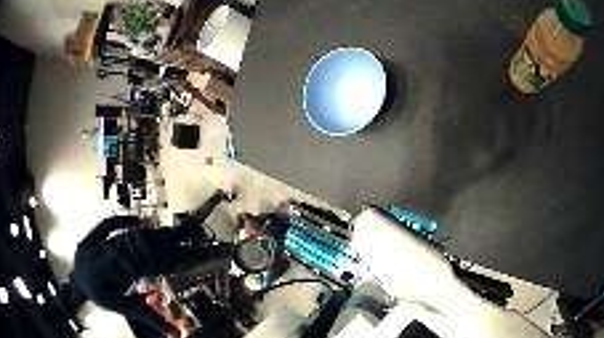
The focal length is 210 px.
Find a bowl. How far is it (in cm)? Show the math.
Position in the image: (344, 91)
Edge pixels: (302, 93), (387, 93)
Size in the image = 387 - 302 = 85 px
True size ~ 16.6 cm
Depth = focal length * true size / size in the image = 210 * 16.6 / 85 = 41.0 cm
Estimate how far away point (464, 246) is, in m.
0.314
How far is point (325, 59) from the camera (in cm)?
37.8
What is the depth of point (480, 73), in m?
0.297
